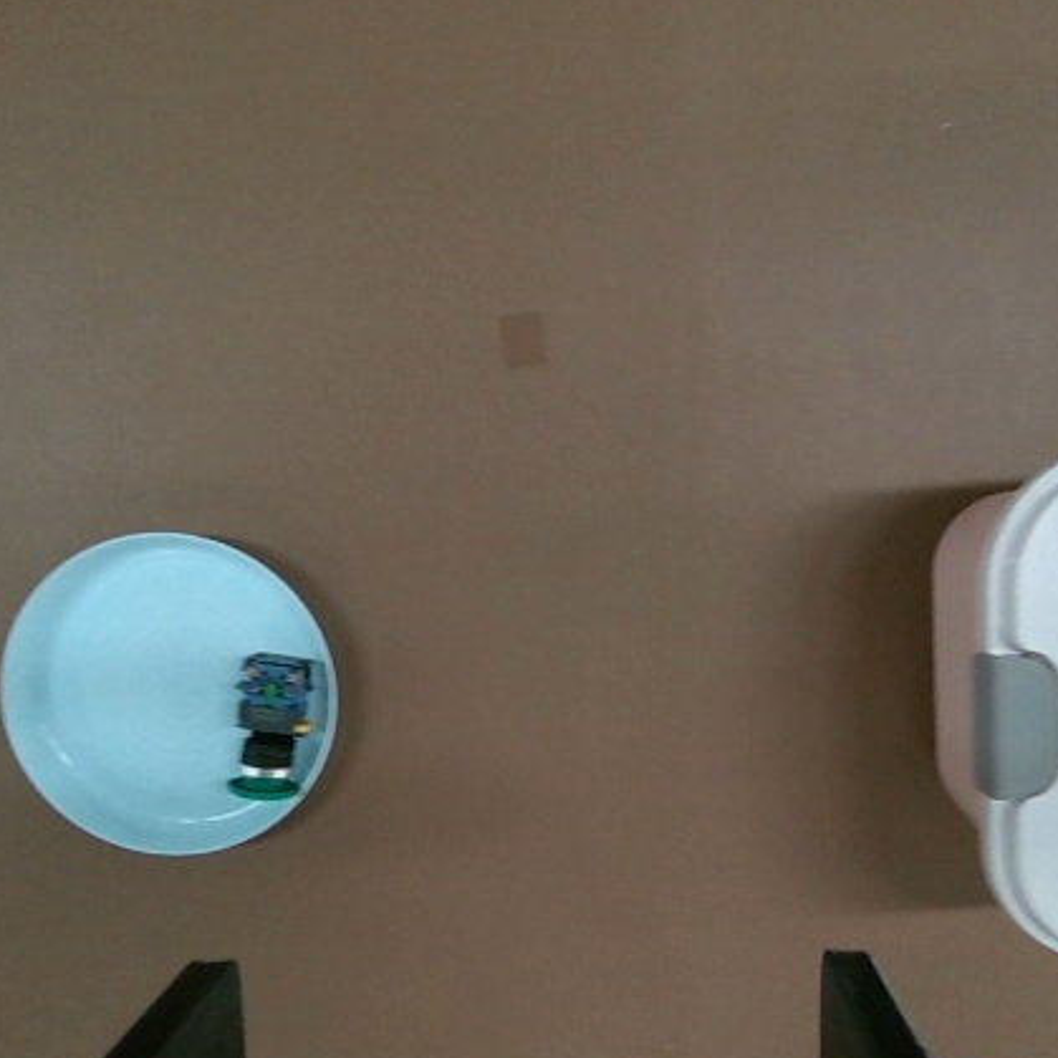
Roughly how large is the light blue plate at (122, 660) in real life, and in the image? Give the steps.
Physical size ~ 18.5 cm
Edge pixels: (1, 694), (337, 694)
Size in the image = 337 - 1 = 336 px
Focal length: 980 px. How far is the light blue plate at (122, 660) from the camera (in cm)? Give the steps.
Distance from the camera = focal length * physical size / size in the image = 980 * 18.5 / 336 = 54.0 cm
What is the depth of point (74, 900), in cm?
57.5
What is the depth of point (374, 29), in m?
0.523
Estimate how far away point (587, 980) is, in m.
0.593
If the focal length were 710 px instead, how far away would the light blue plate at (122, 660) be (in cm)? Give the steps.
Distance from the camera = focal length * physical size / size in the image = 710 * 18.5 / 336 = 39.1 cm
